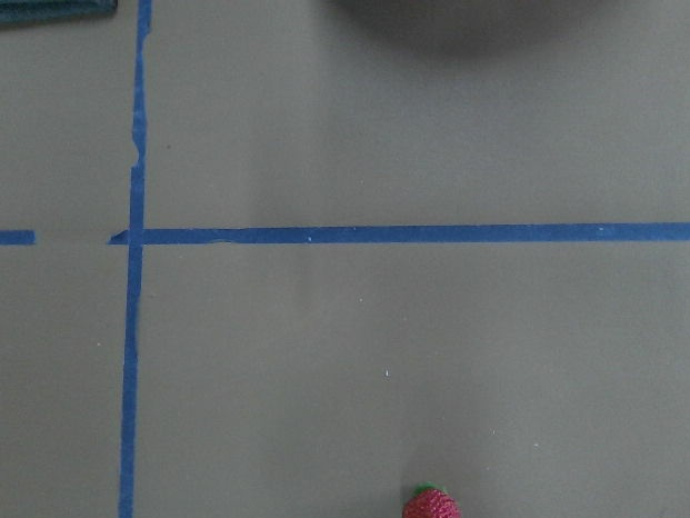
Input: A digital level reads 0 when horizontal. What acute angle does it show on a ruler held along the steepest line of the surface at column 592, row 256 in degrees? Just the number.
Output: 0
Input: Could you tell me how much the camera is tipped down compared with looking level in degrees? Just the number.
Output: 80
